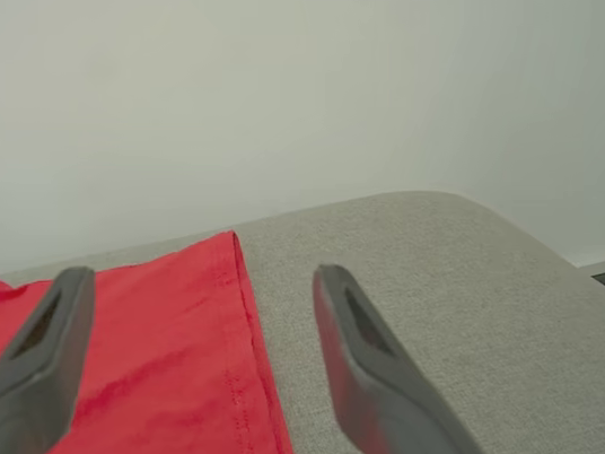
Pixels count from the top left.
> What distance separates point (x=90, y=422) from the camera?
0.281 m
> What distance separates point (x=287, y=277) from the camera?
0.403 m
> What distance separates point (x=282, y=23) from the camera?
0.587 m
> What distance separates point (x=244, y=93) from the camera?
0.606 m
